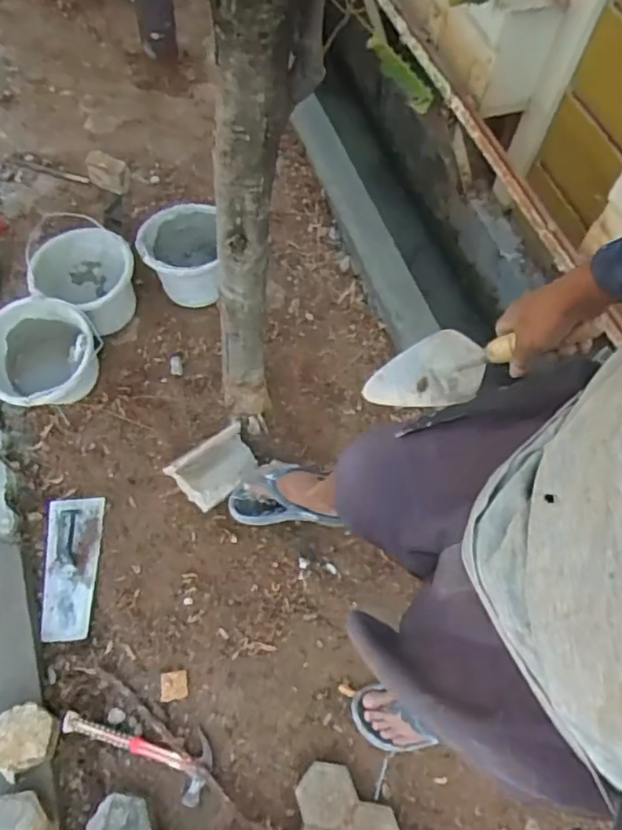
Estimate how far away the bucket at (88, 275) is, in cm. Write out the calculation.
Endpoints: (101, 227), (101, 336)
Actual size ≈ 26.5 cm
Size in the image = 336 - 227 = 109 px
Focal length ≈ 620 px
Distance from the camera = focal length * actual size / size in the image = 620 * 26.5 / 109 = 150.7 cm
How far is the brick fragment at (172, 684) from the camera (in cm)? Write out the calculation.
Endpoints: (174, 670), (174, 701)
Actual size ≈ 6.0 cm
Size in the image = 701 - 670 = 31 px
Distance from the camera = focal length * actual size / size in the image = 620 * 6.0 / 31 = 120.0 cm
